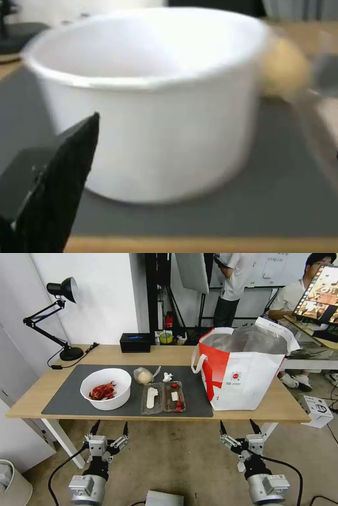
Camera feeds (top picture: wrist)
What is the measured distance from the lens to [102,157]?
0.25m

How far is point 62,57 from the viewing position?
0.34 m

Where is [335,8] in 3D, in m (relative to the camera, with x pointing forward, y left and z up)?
(2.771, -1.517, 0.810)

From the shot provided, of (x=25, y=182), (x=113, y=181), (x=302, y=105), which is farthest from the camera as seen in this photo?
(x=302, y=105)

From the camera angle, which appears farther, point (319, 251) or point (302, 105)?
point (302, 105)

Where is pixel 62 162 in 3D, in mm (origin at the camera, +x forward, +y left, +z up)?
(98, 32, -8)

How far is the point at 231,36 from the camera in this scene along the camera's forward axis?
0.35 meters

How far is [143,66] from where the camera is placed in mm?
404

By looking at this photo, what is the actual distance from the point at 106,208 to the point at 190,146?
84 millimetres

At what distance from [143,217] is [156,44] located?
0.649 feet

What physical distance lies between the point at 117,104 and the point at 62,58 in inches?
5.69

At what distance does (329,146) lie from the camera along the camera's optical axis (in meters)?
0.31

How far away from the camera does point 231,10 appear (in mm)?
695

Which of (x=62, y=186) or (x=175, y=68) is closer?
(x=62, y=186)

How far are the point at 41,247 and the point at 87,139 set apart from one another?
3.6 centimetres

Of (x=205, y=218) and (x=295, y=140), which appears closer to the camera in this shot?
(x=205, y=218)

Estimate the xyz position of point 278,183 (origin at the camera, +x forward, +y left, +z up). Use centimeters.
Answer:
(27.6, -9.9, -3.9)

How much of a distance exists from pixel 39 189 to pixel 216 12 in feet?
1.05

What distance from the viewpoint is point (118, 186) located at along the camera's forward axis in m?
0.26

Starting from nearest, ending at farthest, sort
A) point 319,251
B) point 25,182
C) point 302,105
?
1. point 25,182
2. point 319,251
3. point 302,105

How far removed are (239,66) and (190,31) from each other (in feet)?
0.57

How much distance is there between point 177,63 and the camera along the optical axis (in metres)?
0.40

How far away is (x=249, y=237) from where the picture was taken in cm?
23.2
